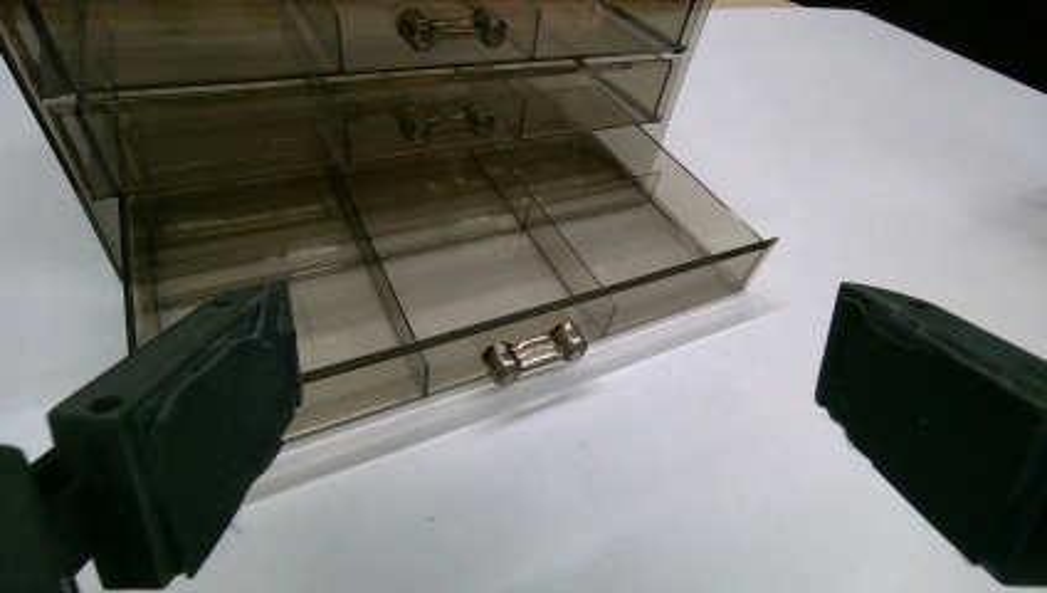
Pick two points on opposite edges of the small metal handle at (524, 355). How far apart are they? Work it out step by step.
Actual size ≈ 3.4 cm
Opposite edges: (487, 368), (581, 337)
Apparent size = √((581 - 487)² + (368 - 337)²) = 99 px
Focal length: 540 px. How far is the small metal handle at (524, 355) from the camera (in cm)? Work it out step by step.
Depth = focal length × actual size / apparent size = 540 × 3.4 / 99 = 18.5 cm
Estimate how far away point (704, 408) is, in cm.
19.2
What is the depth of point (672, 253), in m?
0.250
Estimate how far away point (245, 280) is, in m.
0.198
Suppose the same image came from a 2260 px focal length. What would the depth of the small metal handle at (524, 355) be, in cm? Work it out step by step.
Depth = focal length × actual size / apparent size = 2260 × 3.4 / 99 = 77.6 cm
